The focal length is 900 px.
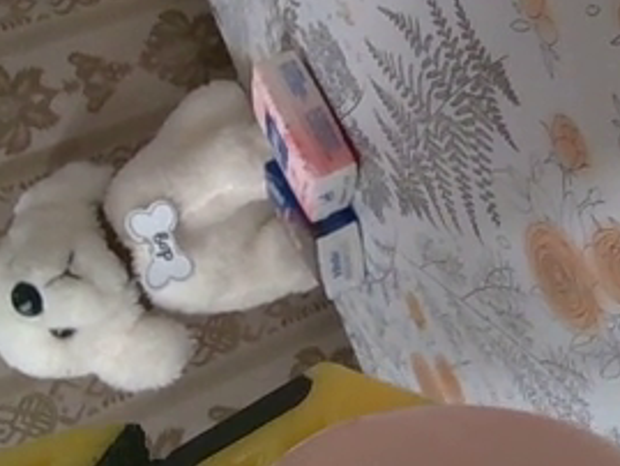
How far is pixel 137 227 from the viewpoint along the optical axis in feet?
1.91

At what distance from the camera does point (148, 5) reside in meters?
0.71

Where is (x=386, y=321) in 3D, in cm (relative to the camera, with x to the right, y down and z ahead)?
(4.5, 5.0, 53.0)

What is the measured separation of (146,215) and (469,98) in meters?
0.32

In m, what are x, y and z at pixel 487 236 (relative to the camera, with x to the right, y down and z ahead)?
(0.068, 0.001, 0.343)

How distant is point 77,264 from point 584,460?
515 mm

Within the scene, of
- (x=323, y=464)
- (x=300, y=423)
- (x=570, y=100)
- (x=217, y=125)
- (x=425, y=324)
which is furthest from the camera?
(x=217, y=125)

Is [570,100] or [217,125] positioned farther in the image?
[217,125]

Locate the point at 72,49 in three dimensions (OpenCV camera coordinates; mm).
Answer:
(-178, -139, 699)

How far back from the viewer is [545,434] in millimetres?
85

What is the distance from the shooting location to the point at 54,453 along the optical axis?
9.0 cm

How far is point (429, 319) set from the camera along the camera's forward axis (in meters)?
0.45

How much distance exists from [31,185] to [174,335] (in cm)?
16.4

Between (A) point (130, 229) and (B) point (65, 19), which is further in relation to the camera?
(B) point (65, 19)

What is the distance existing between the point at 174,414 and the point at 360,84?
35.9 cm

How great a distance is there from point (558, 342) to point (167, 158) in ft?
1.09

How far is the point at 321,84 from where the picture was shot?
465mm

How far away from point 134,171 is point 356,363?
0.758 ft

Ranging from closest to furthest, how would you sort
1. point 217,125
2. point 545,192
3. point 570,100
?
point 570,100
point 545,192
point 217,125

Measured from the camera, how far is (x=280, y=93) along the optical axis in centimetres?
46.5

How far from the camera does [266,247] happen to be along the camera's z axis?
597 mm

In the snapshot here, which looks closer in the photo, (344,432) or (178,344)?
(344,432)

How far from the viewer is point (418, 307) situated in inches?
18.15
